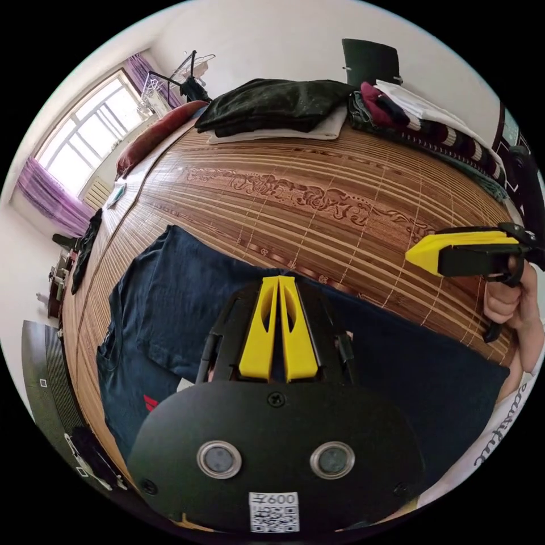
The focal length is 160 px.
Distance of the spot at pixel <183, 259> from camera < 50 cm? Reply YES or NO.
YES
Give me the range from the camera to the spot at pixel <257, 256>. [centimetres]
24.2 cm
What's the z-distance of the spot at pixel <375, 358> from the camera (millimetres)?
153 mm
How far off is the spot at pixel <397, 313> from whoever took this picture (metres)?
0.159 m
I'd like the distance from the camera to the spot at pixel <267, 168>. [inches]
9.8 in
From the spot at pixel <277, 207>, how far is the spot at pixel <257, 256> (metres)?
0.081 m
